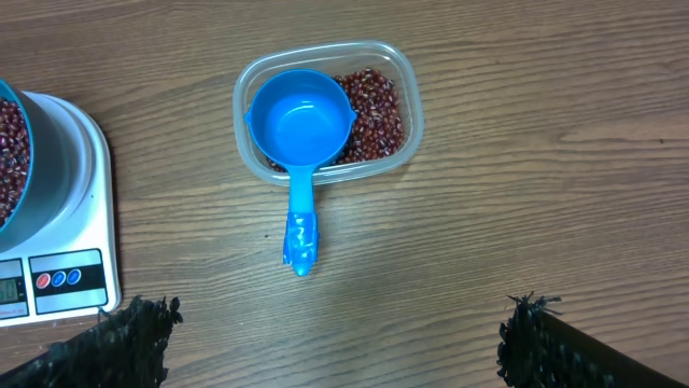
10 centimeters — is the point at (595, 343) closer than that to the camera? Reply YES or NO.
YES
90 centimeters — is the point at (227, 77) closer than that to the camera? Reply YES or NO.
YES
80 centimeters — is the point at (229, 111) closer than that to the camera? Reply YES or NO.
YES
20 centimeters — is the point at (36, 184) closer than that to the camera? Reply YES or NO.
NO
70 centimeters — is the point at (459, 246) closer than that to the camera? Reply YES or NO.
YES
